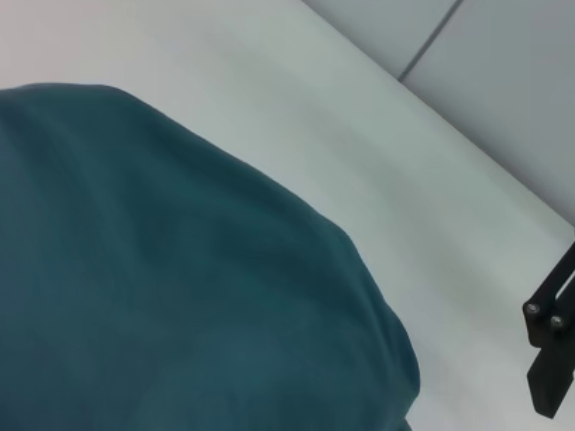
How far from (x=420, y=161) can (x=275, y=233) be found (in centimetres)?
35.2

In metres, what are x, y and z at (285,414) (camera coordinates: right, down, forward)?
(-0.001, 0.065, 0.286)

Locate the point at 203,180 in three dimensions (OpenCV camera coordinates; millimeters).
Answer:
(-36, -15, 371)

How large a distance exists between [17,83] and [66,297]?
0.696 ft

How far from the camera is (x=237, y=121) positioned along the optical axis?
55.9cm

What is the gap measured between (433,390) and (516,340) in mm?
119

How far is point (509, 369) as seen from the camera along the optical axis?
0.512 meters

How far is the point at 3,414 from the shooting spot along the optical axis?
0.220m

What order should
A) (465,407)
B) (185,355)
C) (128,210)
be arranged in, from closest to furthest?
(185,355), (128,210), (465,407)

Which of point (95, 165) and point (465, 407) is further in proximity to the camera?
point (465, 407)

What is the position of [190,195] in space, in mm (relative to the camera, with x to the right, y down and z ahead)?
(-40, -9, 361)

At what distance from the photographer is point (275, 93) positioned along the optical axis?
2.063 ft

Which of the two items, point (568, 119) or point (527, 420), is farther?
point (568, 119)

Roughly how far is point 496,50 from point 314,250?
47.8 centimetres

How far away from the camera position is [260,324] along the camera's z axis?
1.030ft

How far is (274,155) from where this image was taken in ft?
1.811

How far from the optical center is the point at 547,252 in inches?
27.17

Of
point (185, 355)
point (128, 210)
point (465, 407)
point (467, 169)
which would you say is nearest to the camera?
point (185, 355)

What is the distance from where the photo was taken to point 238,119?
0.563 meters

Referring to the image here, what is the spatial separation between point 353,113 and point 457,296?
0.199 metres

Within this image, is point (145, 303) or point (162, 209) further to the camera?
point (162, 209)

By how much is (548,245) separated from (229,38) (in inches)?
12.27

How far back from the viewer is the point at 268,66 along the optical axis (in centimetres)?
65.7
